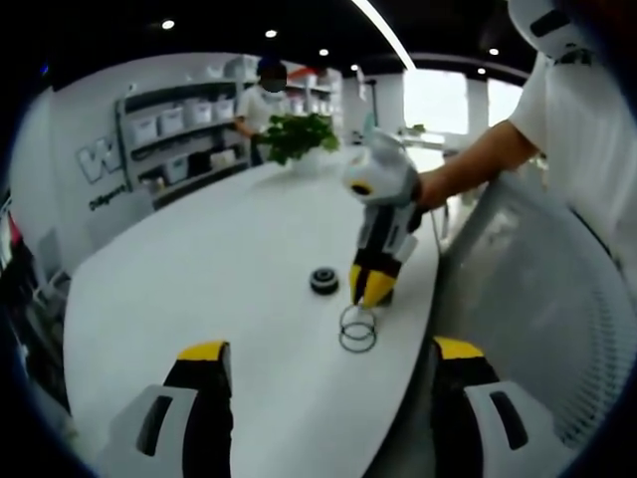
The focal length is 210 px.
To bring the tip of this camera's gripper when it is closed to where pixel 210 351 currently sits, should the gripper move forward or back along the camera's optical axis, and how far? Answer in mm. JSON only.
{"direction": "back", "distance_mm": 29}

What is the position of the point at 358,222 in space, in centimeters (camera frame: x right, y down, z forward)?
(7.8, -5.0, 48.5)

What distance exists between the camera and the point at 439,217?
0.480 m

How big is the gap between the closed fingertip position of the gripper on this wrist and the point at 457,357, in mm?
72

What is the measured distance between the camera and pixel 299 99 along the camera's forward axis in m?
3.024

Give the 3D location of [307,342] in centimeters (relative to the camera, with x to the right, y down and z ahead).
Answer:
(-2.2, 11.8, 23.7)

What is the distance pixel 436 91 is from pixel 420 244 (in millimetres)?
5184

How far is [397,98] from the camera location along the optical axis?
13.074ft

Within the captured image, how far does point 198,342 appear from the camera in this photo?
0.235m

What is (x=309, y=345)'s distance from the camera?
233mm

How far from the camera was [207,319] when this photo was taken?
0.889 ft

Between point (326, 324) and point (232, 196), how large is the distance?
2.345 feet

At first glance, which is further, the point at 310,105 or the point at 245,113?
the point at 310,105

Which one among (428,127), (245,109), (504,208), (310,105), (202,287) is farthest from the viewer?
(428,127)

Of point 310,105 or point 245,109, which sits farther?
point 310,105

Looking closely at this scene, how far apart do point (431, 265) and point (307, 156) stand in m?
0.726

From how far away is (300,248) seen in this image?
1.358ft

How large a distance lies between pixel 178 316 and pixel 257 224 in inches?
12.32

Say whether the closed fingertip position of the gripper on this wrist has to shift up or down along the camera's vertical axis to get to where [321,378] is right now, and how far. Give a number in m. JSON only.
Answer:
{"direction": "down", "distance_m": 0.085}

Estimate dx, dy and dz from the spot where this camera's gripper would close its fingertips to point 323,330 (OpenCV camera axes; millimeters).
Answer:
(-5, 49, 135)

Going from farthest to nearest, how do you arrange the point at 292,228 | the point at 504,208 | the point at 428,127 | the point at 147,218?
the point at 428,127 → the point at 147,218 → the point at 292,228 → the point at 504,208

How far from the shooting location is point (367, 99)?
4.119 meters

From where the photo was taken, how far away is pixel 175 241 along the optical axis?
505 mm

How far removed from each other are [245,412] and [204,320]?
0.161 m

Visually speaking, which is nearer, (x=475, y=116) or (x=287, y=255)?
(x=287, y=255)

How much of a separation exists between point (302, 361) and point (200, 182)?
276.0cm

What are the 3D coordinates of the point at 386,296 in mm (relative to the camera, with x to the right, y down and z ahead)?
(85, 71, 276)
